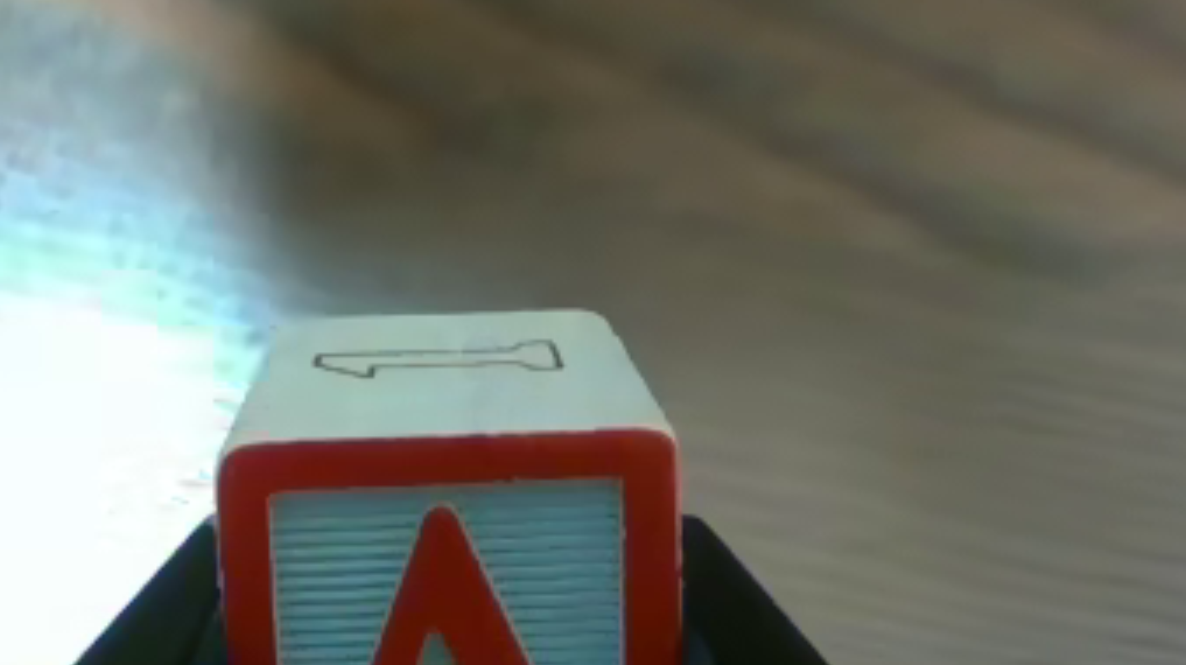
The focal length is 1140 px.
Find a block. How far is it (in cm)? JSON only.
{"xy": [449, 463], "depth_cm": 7.2}
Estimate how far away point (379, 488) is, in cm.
7.2
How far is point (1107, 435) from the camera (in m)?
0.167
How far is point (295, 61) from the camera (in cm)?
14.7
